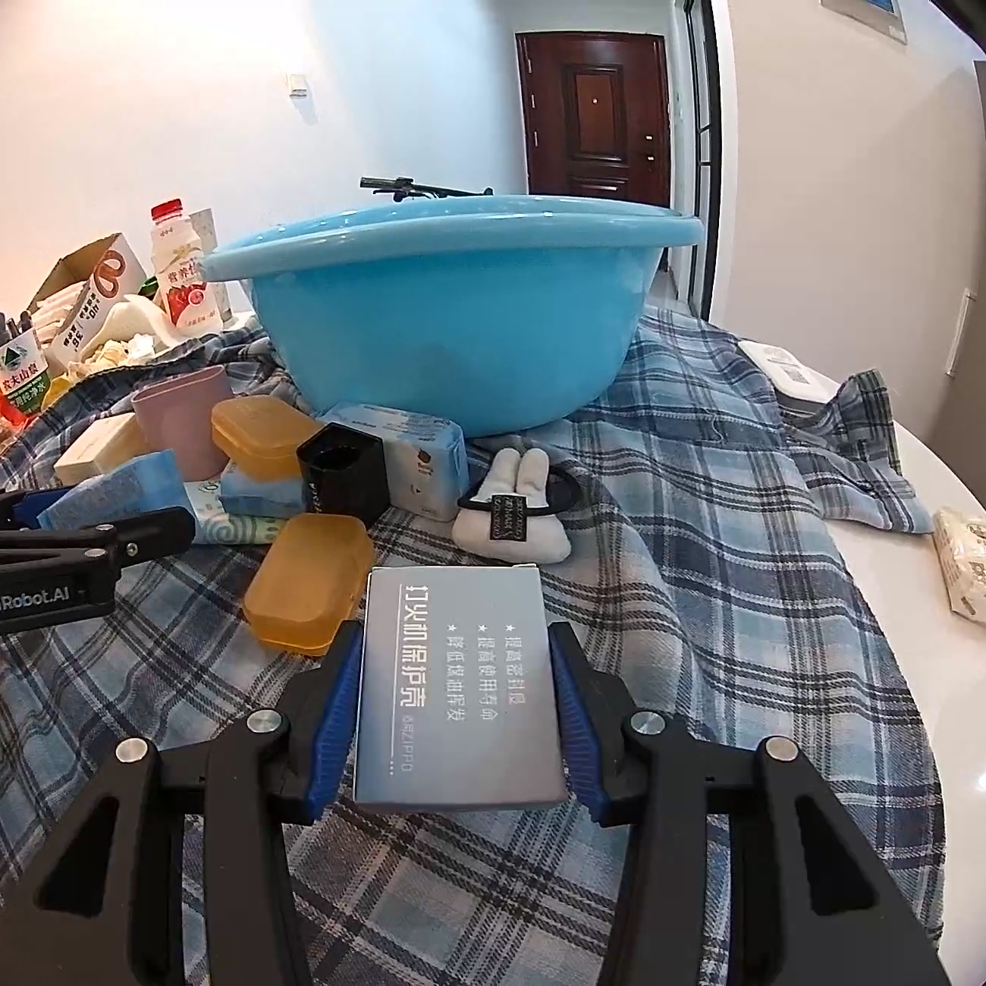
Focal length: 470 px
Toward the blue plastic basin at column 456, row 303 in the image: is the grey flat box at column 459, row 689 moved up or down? Up.
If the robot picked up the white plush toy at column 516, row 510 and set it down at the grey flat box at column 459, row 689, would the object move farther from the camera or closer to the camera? Closer.
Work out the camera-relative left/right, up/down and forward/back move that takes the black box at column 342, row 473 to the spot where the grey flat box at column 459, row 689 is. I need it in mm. 45mm to the right / 55mm down / 81mm back.
